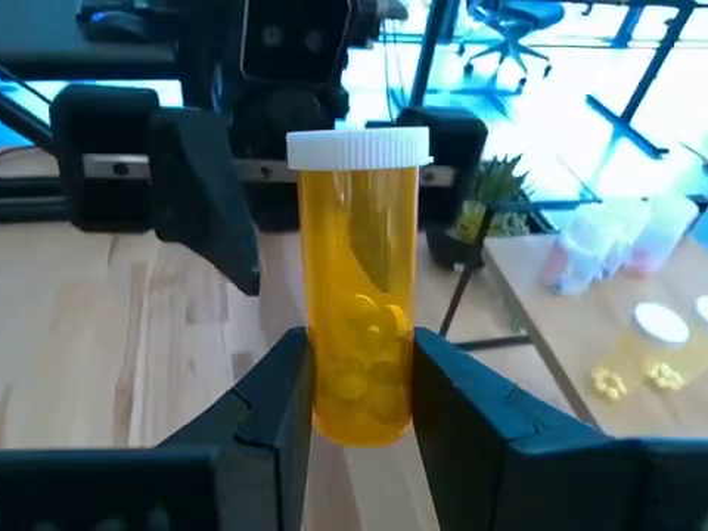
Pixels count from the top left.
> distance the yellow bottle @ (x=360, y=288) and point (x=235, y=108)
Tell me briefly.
A straight line from the yellow bottle @ (x=360, y=288) to point (x=235, y=108) would be 13.8 cm long.
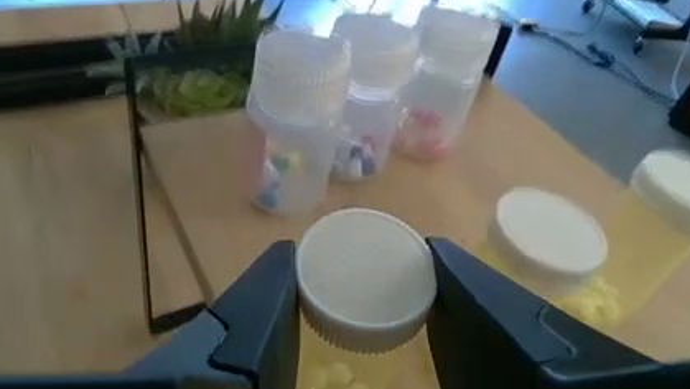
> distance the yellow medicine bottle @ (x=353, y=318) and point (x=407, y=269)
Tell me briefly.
A straight line from the yellow medicine bottle @ (x=353, y=318) to point (x=407, y=269) would be 1.4 cm long.
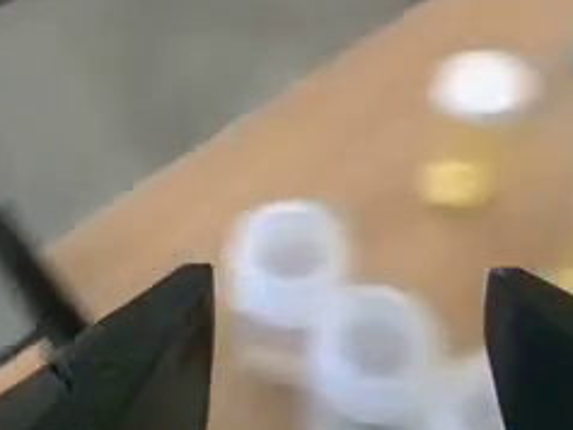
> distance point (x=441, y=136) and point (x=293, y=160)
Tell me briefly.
A straight line from point (x=441, y=136) to point (x=293, y=160) would be 5.7 cm long.
